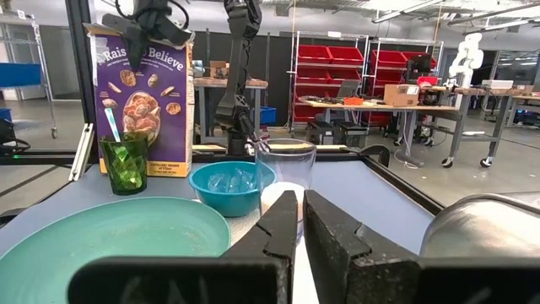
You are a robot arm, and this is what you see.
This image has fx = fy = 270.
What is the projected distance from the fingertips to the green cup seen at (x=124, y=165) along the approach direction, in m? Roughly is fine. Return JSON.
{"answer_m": 0.33}

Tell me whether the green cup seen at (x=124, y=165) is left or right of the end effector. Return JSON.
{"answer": "left"}

